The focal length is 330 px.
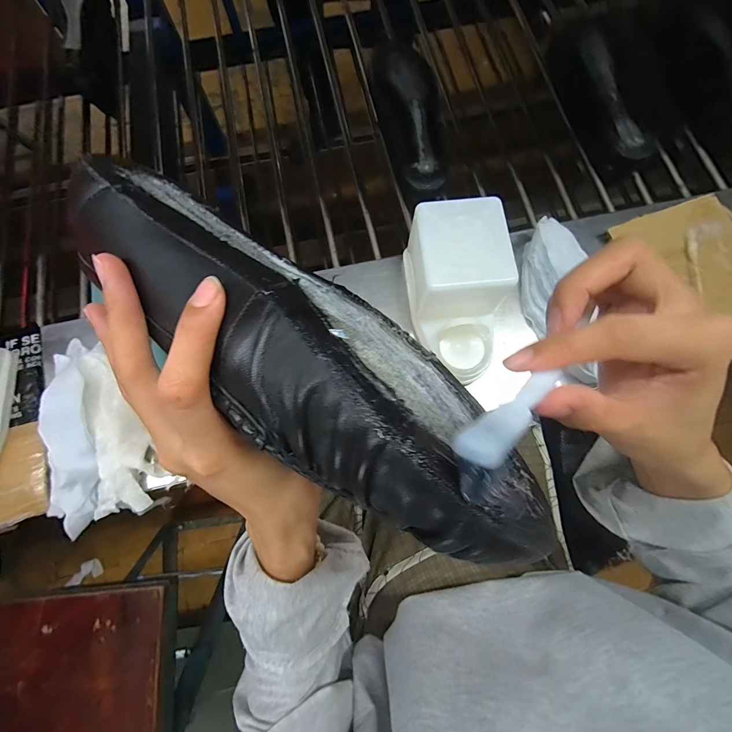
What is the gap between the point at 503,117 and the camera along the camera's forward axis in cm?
84.0

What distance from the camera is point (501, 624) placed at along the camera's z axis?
0.860ft

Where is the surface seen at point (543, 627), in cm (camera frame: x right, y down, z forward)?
(13.5, 19.9, 25.2)

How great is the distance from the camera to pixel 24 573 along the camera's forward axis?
1108 millimetres

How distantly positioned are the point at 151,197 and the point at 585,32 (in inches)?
28.04

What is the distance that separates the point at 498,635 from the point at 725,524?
0.564ft

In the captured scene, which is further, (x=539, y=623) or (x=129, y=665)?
(x=129, y=665)

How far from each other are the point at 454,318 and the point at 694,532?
0.270 meters

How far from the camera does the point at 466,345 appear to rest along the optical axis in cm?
41.2

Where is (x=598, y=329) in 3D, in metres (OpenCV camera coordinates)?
(0.097, -0.015, 0.139)

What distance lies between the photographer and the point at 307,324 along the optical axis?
0.424 feet

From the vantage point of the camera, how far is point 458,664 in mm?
227

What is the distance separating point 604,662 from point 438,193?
556 millimetres

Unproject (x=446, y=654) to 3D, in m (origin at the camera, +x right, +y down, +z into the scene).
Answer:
(0.057, 0.203, 0.234)

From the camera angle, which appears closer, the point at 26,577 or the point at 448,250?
the point at 448,250

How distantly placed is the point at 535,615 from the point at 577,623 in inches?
1.26

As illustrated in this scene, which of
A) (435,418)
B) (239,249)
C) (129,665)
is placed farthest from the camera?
(129,665)

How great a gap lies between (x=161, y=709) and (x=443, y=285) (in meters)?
0.774

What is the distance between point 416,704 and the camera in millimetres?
200

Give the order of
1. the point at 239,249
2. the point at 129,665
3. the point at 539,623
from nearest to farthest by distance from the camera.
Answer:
the point at 239,249, the point at 539,623, the point at 129,665

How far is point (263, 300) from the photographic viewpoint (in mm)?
136

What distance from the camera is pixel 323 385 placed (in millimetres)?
111

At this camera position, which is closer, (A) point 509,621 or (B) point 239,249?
(B) point 239,249
